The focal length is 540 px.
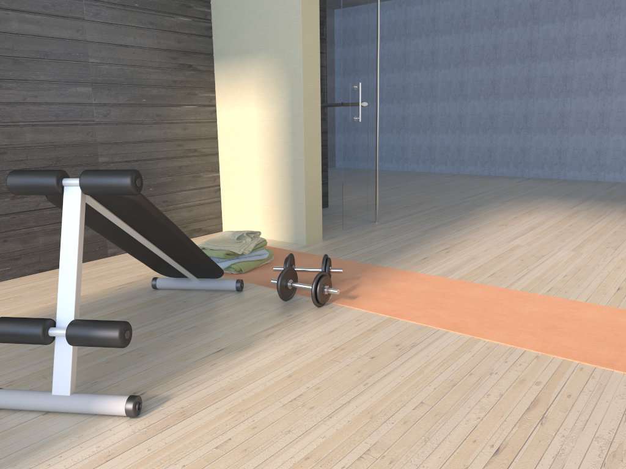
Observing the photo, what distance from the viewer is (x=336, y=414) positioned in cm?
168

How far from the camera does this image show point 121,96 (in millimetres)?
3611

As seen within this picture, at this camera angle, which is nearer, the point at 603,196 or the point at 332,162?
the point at 332,162

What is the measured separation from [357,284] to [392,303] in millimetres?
341

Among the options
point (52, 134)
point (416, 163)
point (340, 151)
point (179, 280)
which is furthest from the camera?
point (416, 163)

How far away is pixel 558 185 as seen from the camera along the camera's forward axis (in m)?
6.95

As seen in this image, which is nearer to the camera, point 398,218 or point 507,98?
point 398,218

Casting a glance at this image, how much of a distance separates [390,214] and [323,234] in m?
1.10

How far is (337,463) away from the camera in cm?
144

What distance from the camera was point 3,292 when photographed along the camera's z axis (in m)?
2.94

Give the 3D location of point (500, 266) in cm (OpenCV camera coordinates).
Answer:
(114, 19, 329)

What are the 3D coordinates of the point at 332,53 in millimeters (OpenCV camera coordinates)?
(173, -1581, 4728)

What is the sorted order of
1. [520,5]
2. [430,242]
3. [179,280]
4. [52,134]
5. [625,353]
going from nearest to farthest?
[625,353] < [179,280] < [52,134] < [430,242] < [520,5]

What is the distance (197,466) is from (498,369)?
3.65ft

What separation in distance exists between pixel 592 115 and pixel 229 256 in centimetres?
618

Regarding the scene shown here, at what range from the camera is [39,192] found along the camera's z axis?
1749mm

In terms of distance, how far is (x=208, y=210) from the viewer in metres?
4.31

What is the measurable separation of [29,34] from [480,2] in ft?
22.1

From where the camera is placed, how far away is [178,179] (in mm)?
4057

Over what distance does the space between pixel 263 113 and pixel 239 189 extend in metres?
0.64

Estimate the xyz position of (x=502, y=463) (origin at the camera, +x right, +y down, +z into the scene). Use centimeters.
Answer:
(50, 60, 143)

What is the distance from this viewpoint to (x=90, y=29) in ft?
11.1

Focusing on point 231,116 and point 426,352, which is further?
point 231,116
